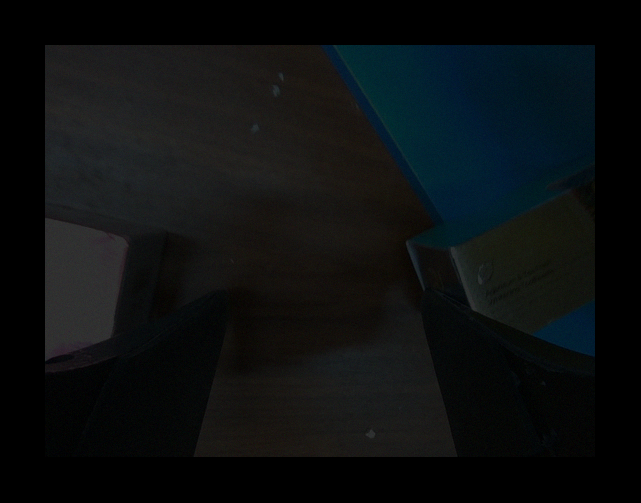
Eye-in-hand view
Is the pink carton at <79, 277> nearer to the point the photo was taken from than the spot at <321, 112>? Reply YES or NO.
YES
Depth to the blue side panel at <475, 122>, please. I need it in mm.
Approximately 160 millimetres
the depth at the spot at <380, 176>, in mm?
Approximately 165 millimetres
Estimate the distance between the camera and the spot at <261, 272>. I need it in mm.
Approximately 159 millimetres
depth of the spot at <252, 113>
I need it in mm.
Approximately 151 millimetres
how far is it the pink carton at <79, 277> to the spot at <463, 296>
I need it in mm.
Approximately 134 millimetres
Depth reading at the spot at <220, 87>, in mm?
Approximately 147 millimetres
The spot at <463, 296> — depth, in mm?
Approximately 129 millimetres
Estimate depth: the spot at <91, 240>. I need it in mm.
Approximately 106 millimetres
